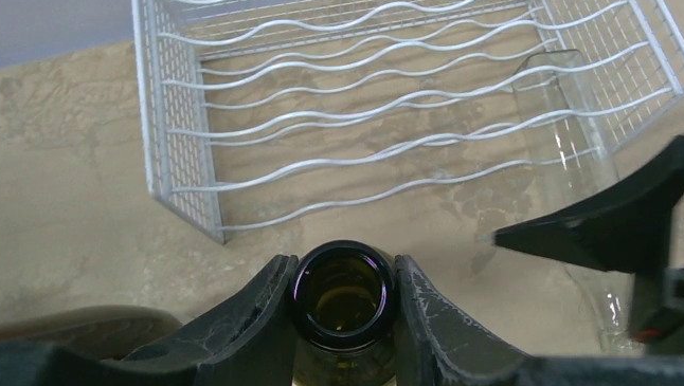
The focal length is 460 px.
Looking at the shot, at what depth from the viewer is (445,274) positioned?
398 millimetres

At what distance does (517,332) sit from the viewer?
38.1 centimetres

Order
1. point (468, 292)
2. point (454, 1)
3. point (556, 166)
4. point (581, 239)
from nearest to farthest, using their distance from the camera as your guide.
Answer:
point (581, 239) → point (468, 292) → point (556, 166) → point (454, 1)

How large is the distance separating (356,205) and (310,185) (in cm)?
4.6

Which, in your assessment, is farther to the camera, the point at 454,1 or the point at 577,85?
the point at 454,1

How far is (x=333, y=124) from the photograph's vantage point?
1.465 feet

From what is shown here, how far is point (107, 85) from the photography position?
46.9cm

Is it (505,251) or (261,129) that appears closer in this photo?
(505,251)

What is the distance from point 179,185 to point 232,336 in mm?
265

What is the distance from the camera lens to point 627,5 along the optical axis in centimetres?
34.2

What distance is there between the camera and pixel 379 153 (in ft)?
1.425

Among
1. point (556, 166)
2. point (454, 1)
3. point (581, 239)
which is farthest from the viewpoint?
point (454, 1)

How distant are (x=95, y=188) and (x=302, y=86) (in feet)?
0.707

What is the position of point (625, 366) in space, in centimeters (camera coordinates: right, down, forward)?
(2.1, 1.3, 3.2)

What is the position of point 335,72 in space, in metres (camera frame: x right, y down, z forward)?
(-0.006, -0.123, 0.463)

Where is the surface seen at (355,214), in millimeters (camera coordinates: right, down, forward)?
(13, 19, 418)

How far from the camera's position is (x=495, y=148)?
1.424 feet

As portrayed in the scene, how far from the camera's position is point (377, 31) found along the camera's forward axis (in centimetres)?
47.8

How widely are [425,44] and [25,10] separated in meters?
0.380

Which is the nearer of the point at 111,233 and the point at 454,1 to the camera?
the point at 111,233

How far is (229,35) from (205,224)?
0.673 feet

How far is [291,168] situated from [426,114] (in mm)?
142

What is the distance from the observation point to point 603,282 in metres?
0.392
